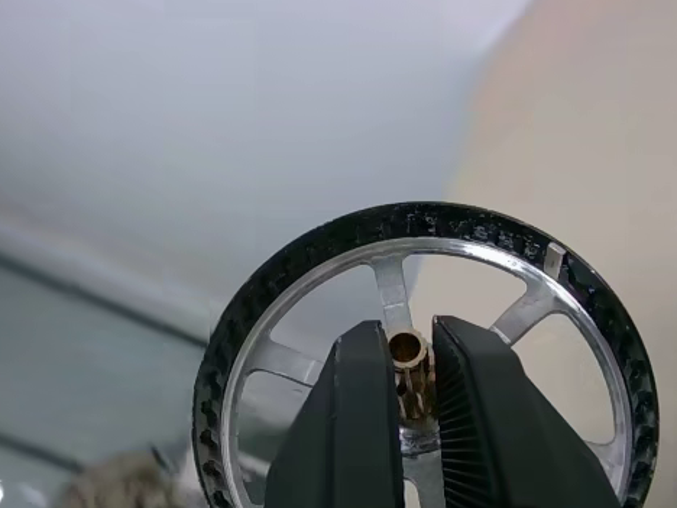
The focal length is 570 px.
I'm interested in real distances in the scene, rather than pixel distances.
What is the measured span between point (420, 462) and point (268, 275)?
43mm

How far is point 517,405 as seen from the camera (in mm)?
69

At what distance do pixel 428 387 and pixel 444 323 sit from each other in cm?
1.3

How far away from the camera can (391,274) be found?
0.111 meters

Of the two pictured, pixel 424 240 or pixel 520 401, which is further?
pixel 424 240

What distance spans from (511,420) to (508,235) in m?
0.050

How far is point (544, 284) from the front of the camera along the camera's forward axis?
108 mm

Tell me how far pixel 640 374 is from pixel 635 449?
0.044 feet

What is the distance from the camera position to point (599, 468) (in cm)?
6.6

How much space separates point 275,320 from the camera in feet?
0.354

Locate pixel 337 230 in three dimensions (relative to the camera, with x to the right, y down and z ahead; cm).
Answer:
(0.0, -0.4, 10.9)

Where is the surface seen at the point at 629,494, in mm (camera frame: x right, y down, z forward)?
(53, 43, 101)

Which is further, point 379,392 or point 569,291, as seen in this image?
point 569,291

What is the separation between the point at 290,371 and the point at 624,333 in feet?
0.205

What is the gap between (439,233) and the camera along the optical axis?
110 mm

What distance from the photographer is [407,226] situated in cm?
11.0

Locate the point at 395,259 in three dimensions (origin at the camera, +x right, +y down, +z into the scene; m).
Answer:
(0.011, 0.001, 0.111)

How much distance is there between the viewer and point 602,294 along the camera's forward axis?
0.105 metres

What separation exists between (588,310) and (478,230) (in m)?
0.025

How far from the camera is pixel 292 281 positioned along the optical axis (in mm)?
108

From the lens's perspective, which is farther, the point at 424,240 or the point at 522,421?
the point at 424,240
